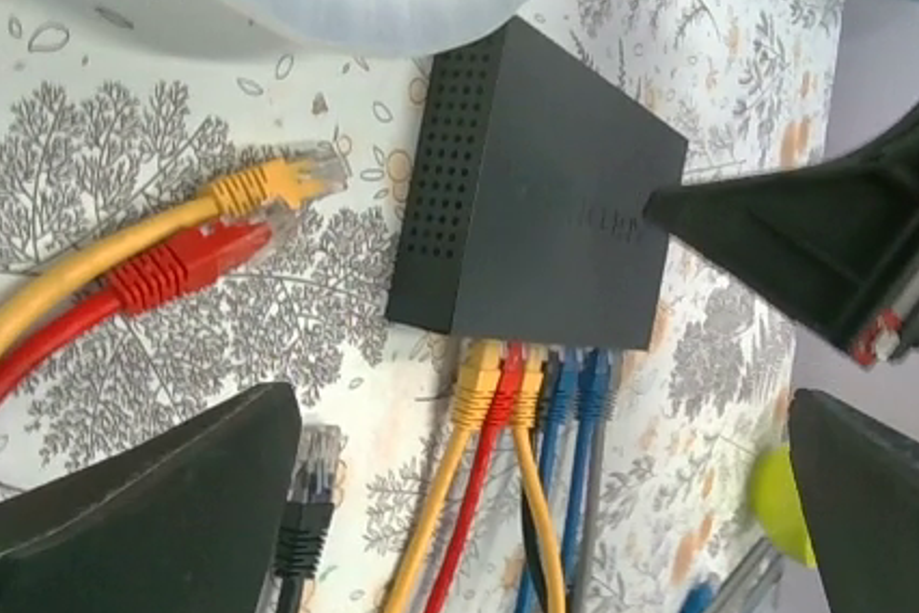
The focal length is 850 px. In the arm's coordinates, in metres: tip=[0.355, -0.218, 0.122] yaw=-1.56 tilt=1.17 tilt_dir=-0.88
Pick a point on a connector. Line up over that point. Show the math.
Connector: pixel (309, 512)
Where the gripper would land: (164, 326)
Error right in the image ≈ 0.032 m
Error up in the image ≈ -0.060 m
Image right, in the arm's axes = (cos(yaw), sin(yaw)) = (cos(-1.56), sin(-1.56)) = (0.011, -1.000)
Image up, in the arm's axes = (-sin(yaw), cos(yaw)) = (1.000, 0.011)
Move = error right × image right + error up × image up = 0.032 × (0.011, -1.000) + (-0.060) × (1.000, 0.011) = (-0.060, -0.033) m
New position = tip + move = (0.355, -0.218) + (-0.060, -0.033) = (0.295, -0.251) m
Distance to move = √((-0.060)² + (-0.033)²) = 0.068 m
Lined up before moving (within 0.02 m)? 0.068 ≥ 0.02, so no
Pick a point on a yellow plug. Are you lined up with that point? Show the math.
Yellow plug: pixel (482, 370)
Where the gripper would land: (164, 326)
Error right in the image ≈ 0.107 m
Error up in the image ≈ -0.039 m
Image right, in the arm's axes = (cos(yaw), sin(yaw)) = (cos(-1.56), sin(-1.56)) = (0.011, -1.000)
Image up, in the arm's axes = (-sin(yaw), cos(yaw)) = (1.000, 0.011)
Move = error right × image right + error up × image up = 0.107 × (0.011, -1.000) + (-0.039) × (1.000, 0.011) = (-0.038, -0.107) m
New position = tip + move = (0.355, -0.218) + (-0.038, -0.107) = (0.317, -0.325) m
Distance to move = √((-0.038)² + (-0.107)²) = 0.114 m
Lined up (within 0.02 m)? 0.114 ≥ 0.02, so no
